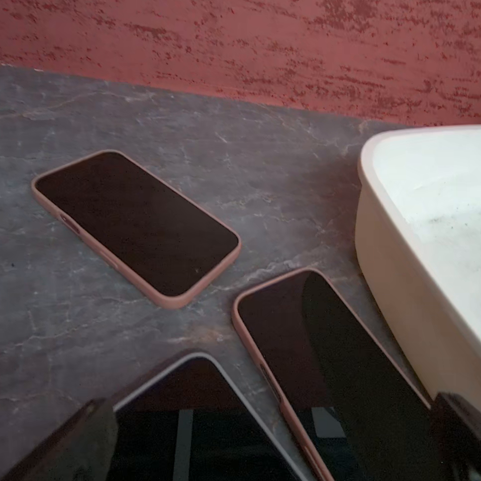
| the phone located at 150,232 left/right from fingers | left 0.09 meters |
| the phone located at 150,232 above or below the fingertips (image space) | above |
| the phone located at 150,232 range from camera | 0.24 meters |
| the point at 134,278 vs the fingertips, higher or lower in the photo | higher |
